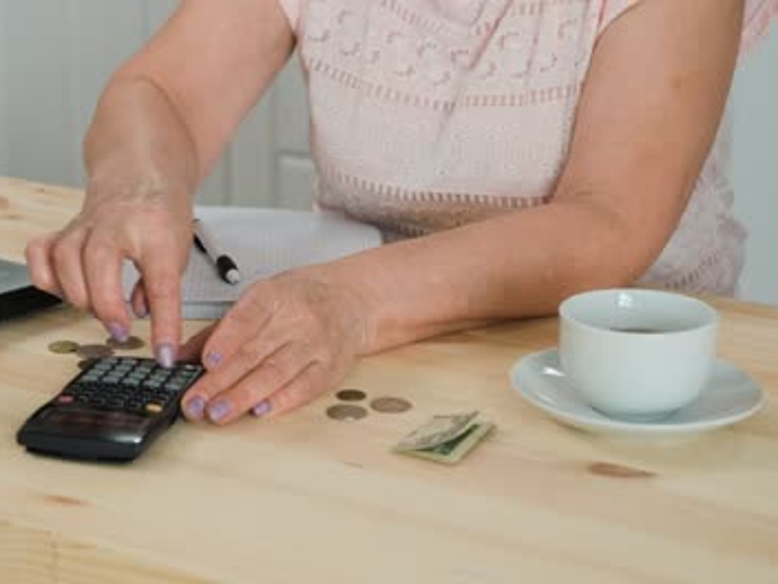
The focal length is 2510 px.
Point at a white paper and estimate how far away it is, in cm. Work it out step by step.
Pixel: (261, 251)
Edges: (127, 293), (379, 231)
Size in pixels = sqrt((379 - 127)**2 + (293 - 231)**2) = 260 px
True size ~ 19.5 cm
Depth = focal length * true size / size in pixels = 2510 * 19.5 / 260 = 188.2 cm
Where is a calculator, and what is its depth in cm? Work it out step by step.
Pixel: (109, 410)
Edges: (20, 443), (202, 372)
Size in pixels = sqrt((202 - 20)**2 + (443 - 372)**2) = 195 px
True size ~ 11.8 cm
Depth = focal length * true size / size in pixels = 2510 * 11.8 / 195 = 151.9 cm
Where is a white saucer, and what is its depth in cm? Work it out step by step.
Pixel: (688, 419)
Edges: (513, 386), (759, 408)
Size in pixels = sqrt((759 - 513)**2 + (408 - 386)**2) = 247 px
True size ~ 15.5 cm
Depth = focal length * true size / size in pixels = 2510 * 15.5 / 247 = 157.5 cm
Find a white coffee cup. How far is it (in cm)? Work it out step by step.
Pixel: (637, 350)
Edges: (560, 343), (712, 357)
Size in pixels = sqrt((712 - 560)**2 + (357 - 343)**2) = 153 px
True size ~ 9.3 cm
Depth = focal length * true size / size in pixels = 2510 * 9.3 / 153 = 152.6 cm
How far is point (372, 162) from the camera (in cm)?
202.4
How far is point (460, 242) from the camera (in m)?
1.768
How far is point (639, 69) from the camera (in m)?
1.841
